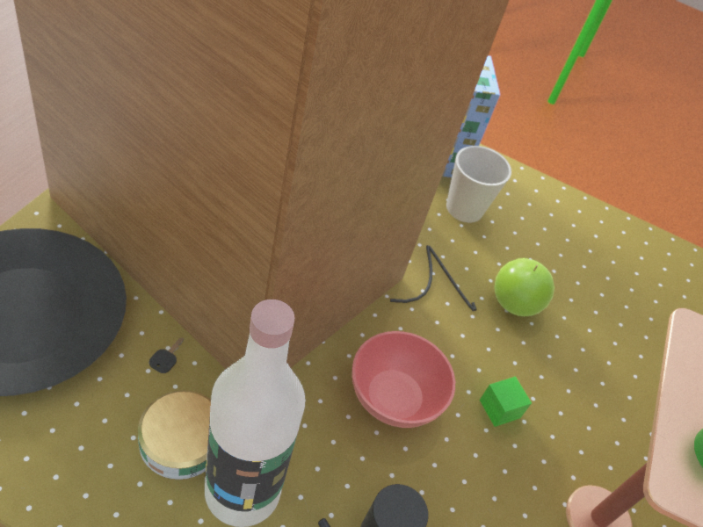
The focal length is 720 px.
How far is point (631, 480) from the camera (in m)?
0.702
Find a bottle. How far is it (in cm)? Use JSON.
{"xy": [254, 422], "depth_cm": 55.5}
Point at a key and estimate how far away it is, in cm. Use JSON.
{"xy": [165, 358], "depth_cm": 80.1}
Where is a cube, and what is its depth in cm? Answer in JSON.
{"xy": [505, 401], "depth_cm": 80.8}
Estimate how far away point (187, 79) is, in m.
0.572
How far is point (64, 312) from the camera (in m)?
0.815
